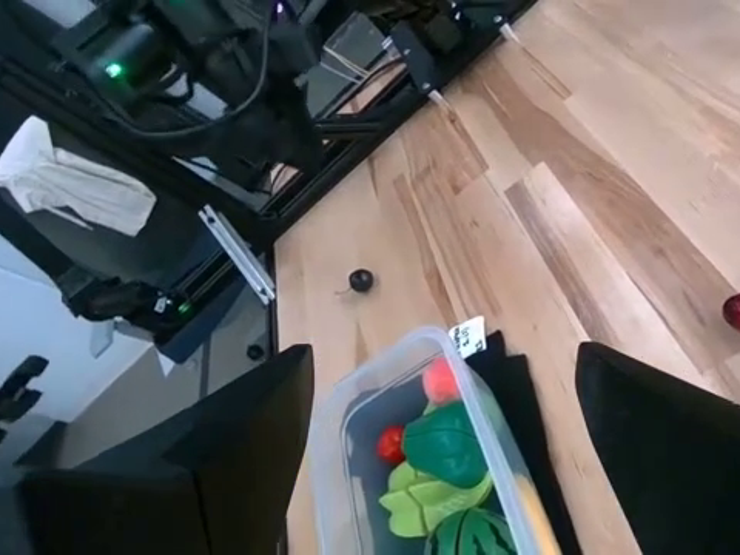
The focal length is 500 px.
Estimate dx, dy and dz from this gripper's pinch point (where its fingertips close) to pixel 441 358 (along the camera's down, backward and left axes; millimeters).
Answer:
(31, -201, -26)

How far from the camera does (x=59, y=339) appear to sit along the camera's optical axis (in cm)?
290.7

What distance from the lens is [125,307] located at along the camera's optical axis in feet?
2.485

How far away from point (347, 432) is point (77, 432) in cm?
362.1

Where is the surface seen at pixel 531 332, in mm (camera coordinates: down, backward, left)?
(40, -358, -118)

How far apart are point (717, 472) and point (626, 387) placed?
22 mm

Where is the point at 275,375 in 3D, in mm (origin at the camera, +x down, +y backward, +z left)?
(17, -89, 16)

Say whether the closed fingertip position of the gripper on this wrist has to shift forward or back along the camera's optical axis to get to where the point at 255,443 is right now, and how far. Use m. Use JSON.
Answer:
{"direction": "back", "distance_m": 0.032}

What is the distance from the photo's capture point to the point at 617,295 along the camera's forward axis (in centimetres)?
32.4

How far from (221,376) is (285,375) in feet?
7.830

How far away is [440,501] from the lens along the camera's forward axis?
294mm

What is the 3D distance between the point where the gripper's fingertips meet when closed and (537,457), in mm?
240

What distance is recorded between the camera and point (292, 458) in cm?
9.3

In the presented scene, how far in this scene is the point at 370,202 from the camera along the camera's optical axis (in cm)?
58.9

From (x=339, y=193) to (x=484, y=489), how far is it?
0.443 m

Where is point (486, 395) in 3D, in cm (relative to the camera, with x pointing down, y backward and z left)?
(7.6, -32.0, -7.6)

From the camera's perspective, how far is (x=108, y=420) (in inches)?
121.36

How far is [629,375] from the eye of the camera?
0.083 metres

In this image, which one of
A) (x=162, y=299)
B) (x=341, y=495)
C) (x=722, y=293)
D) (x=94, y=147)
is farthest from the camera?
(x=162, y=299)

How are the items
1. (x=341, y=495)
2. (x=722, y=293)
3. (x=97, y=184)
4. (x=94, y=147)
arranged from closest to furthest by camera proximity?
(x=722, y=293) < (x=341, y=495) < (x=94, y=147) < (x=97, y=184)

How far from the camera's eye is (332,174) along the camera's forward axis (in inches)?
26.10

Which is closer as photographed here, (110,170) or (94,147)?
(94,147)

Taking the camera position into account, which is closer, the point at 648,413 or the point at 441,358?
the point at 648,413

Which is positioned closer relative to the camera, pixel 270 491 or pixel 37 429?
pixel 270 491

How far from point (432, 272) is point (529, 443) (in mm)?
189

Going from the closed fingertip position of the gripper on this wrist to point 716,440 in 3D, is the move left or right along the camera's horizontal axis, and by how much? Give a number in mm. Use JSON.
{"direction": "right", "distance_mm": 27}
